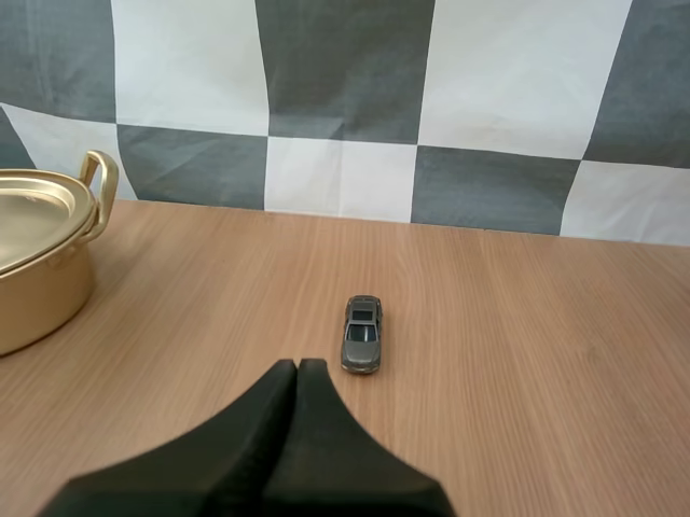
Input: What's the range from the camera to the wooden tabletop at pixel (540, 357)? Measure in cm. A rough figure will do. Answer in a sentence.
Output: The estimated depth of the wooden tabletop at pixel (540, 357) from the camera is 29cm.
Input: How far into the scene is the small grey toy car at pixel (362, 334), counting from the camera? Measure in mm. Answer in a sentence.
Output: The depth of the small grey toy car at pixel (362, 334) is 278mm.
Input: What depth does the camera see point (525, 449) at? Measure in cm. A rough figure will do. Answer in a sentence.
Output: Point (525, 449) is at a depth of 23cm.
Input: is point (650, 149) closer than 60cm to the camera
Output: yep
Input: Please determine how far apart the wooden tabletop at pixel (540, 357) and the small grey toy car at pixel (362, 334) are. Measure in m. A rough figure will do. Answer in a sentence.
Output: The small grey toy car at pixel (362, 334) lies at a distance from the wooden tabletop at pixel (540, 357) of about 0.13m.
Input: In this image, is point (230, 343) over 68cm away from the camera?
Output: nope
